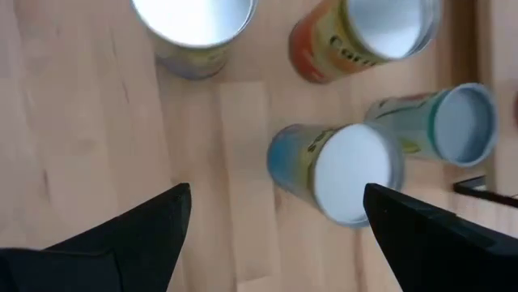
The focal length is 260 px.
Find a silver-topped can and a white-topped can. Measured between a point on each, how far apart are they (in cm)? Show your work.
Silver-topped can: at (443, 122), depth ≈ 19.2 cm
White-topped can: at (326, 159), depth ≈ 14.8 cm
Difference across the image ≈ 10.1 cm
Depth difference = 19.2 - 14.8 = 4.4 cm
Straight-line distance = sqrt(difference across the image^2 + depth difference^2) = sqrt(10.1^2 + 4.4^2) = 11.0 cm
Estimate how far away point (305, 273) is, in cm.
26.4
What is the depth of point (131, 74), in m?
0.211
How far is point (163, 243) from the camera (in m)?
0.080
